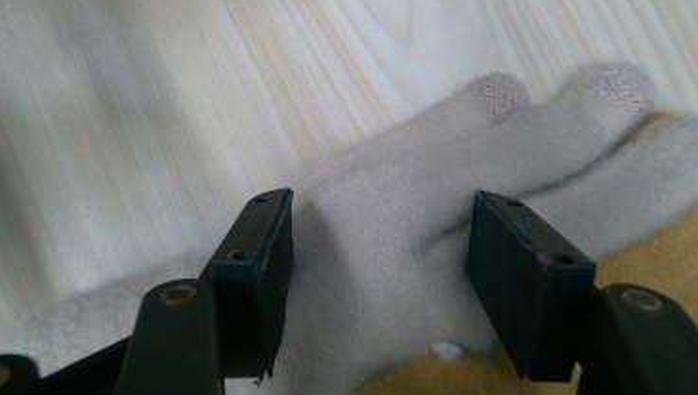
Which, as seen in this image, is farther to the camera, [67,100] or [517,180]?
[67,100]

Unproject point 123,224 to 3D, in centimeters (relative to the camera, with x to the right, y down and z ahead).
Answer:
(-7.1, 0.8, 12.8)

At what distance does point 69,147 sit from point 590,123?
0.506 ft

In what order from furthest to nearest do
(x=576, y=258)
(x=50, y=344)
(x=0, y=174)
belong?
(x=0, y=174), (x=50, y=344), (x=576, y=258)

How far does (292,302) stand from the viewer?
0.341 ft

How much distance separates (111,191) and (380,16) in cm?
10.3

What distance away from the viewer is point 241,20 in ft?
0.439

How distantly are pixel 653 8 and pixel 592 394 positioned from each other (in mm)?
134

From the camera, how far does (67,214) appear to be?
12.7 centimetres

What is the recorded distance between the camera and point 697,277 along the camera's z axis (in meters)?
0.101

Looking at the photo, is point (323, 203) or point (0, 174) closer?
point (323, 203)

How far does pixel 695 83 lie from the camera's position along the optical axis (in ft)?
0.445

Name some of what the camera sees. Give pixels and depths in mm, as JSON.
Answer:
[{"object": "glove", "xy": [386, 199], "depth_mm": 104}]

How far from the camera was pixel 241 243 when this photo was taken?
7.5cm

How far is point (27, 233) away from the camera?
0.126 meters

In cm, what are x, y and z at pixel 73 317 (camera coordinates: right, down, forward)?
(-7.0, 3.1, 10.4)

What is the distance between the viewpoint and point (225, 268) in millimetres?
69
